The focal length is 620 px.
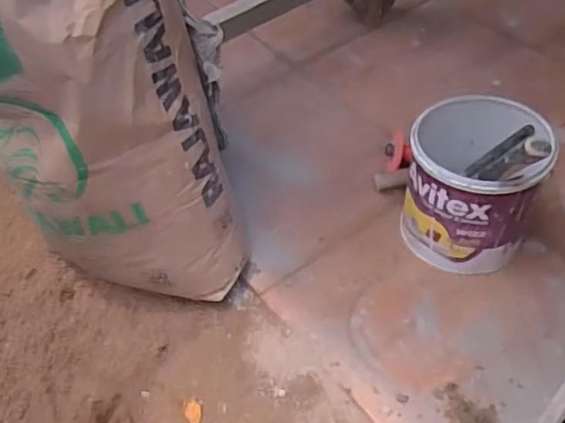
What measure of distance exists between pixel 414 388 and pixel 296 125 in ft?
1.714

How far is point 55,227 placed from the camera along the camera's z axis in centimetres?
79.8

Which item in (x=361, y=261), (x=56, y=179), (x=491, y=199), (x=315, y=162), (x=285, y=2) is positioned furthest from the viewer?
(x=285, y=2)

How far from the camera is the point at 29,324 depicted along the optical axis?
2.716ft

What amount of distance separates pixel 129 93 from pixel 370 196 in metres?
0.470

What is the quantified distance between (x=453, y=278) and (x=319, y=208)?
22.7cm

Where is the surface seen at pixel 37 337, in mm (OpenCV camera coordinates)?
(-334, 172, 819)

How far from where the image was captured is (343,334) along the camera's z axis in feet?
2.861

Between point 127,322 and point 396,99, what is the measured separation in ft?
2.093

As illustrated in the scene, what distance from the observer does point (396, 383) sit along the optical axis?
82.4 cm

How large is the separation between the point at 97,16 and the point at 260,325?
48.1 cm

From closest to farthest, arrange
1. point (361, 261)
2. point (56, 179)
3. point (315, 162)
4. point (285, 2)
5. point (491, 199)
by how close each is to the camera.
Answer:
point (56, 179)
point (491, 199)
point (361, 261)
point (315, 162)
point (285, 2)

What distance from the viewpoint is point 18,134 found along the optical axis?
2.340 feet

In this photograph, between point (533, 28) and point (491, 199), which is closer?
point (491, 199)

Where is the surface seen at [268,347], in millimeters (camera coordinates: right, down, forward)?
(-21, 190, 869)

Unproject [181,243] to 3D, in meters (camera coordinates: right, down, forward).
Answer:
(-0.135, 0.042, 0.818)

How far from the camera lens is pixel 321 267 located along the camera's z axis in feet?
3.139

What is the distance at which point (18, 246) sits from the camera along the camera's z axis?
0.942 metres

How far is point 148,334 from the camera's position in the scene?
89.4 cm

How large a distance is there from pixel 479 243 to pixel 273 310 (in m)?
0.297

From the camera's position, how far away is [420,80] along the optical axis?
1.197 meters

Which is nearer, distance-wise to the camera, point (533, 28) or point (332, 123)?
point (332, 123)

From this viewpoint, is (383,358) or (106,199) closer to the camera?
(106,199)
